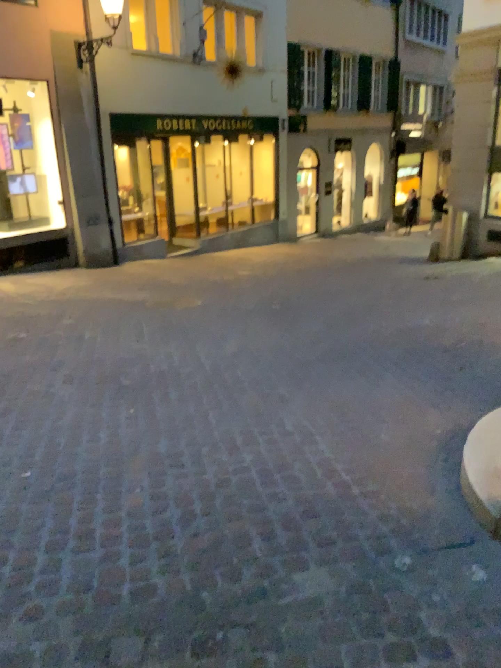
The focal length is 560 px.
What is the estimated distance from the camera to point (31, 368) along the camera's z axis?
4188mm

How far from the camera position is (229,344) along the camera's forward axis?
4797 mm

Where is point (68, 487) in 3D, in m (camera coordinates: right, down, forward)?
(-0.84, 0.75, 2.59)

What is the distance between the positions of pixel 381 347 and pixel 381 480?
7.00 feet

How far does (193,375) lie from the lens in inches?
159

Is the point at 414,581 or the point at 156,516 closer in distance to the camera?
the point at 414,581

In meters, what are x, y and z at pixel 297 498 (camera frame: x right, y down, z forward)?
(0.22, 0.77, 2.52)

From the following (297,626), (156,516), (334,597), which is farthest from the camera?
(156,516)

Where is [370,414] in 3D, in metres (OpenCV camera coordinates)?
(0.74, 0.54, 3.42)

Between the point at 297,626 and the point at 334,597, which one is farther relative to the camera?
the point at 334,597

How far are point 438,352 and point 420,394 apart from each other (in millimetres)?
929

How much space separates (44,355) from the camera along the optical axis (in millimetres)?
4500

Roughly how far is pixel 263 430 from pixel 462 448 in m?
1.07

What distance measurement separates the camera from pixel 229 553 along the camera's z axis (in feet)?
7.02

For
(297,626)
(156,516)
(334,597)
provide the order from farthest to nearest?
1. (156,516)
2. (334,597)
3. (297,626)

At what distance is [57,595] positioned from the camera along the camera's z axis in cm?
193

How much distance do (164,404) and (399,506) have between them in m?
1.63

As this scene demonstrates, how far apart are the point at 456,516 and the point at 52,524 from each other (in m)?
1.72

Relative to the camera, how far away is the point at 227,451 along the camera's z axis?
2939 millimetres

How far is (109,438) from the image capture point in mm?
3086

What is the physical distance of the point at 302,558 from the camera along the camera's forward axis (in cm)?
211

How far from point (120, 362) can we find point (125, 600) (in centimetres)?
257
